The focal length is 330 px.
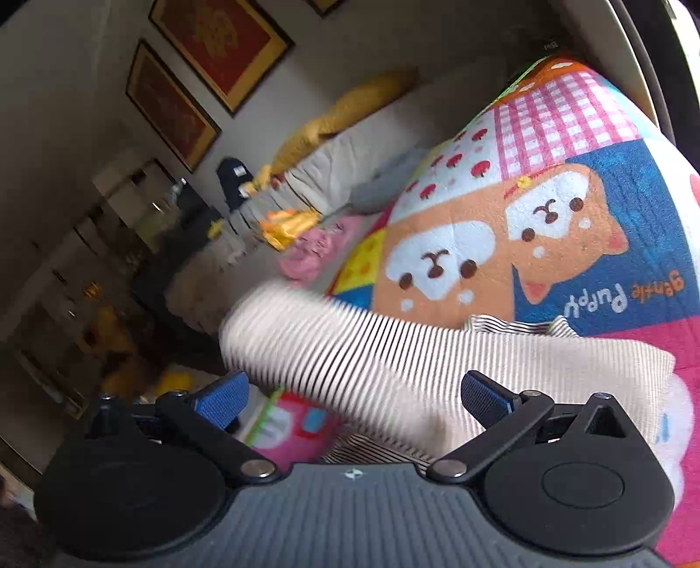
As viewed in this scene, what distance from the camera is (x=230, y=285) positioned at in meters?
1.802

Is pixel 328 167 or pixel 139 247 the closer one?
pixel 328 167

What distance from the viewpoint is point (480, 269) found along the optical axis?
1.102 feet

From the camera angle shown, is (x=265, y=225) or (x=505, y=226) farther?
(x=265, y=225)

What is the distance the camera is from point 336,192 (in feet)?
4.768

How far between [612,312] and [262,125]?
1915 millimetres

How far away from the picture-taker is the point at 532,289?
0.286 m

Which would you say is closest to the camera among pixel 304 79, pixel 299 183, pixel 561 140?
pixel 561 140

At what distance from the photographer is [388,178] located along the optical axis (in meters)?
0.951

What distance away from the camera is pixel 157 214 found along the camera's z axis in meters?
2.781

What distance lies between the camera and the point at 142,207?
2.771 metres

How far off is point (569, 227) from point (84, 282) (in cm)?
399.0

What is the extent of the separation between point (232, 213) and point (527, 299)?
2218 mm

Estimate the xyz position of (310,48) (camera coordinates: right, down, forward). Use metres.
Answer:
(-0.201, -1.143, 1.161)

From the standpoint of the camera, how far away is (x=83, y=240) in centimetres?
254.7

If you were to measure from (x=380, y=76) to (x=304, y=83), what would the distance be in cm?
51.0

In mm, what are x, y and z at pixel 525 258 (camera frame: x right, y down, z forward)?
(174, -41, 299)

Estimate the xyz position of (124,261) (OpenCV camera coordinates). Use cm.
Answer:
(-248.7, -40.2, 288.0)

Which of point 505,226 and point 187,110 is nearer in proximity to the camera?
point 505,226

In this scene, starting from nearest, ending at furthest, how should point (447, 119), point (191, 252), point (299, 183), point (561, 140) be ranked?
point (561, 140) < point (447, 119) < point (299, 183) < point (191, 252)

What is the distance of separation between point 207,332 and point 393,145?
1.734 metres

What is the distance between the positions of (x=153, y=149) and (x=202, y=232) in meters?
1.023

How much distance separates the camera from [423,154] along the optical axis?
0.939 meters
